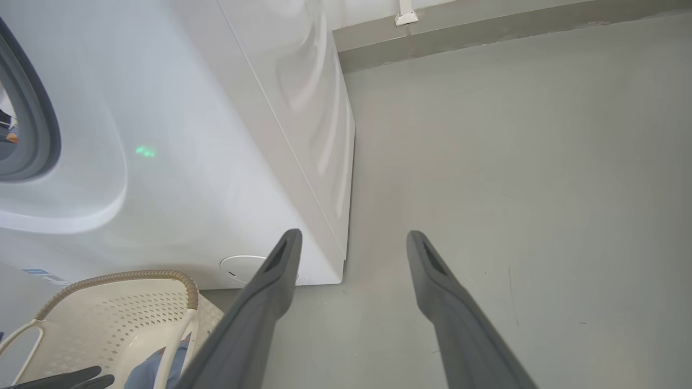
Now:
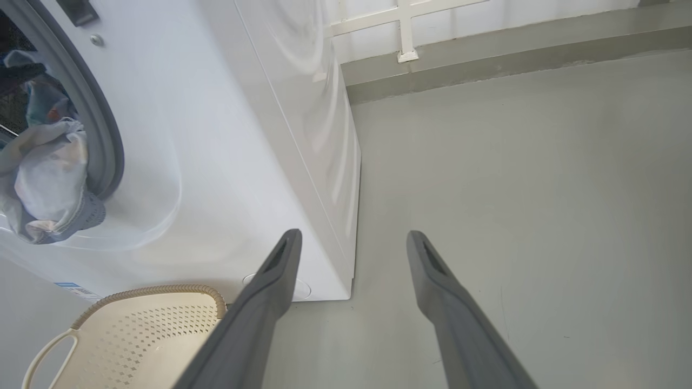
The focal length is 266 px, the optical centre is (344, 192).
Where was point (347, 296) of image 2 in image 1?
[338, 280]
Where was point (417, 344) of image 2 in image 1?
[415, 333]
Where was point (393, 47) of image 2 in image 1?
[391, 10]
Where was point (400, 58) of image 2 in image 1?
[398, 20]
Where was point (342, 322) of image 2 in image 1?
[333, 308]
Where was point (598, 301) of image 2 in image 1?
[616, 285]
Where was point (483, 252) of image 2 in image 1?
[488, 230]
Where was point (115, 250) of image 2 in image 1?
[73, 234]
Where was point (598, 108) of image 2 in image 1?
[614, 73]
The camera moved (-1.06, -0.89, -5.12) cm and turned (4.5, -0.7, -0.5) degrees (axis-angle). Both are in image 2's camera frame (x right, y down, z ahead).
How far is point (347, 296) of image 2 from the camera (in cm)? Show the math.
In image 1: (338, 280)
Lens distortion: small
With the camera's turn undone = (338, 280) rotated by (-4.5, 0.7, 0.5) degrees = (340, 304)
Disparity in y = 304 - 296 = 8 px, too small to triangulate
Depth ~ 42.5 cm
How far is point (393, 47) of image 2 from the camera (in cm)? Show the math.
In image 1: (391, 10)
Lens distortion: small
With the camera's turn undone = (391, 10) rotated by (-4.5, 0.7, 0.5) degrees = (393, 39)
Disparity in y = 39 - 47 = -8 px, too small to triangulate
Depth ~ 93.4 cm
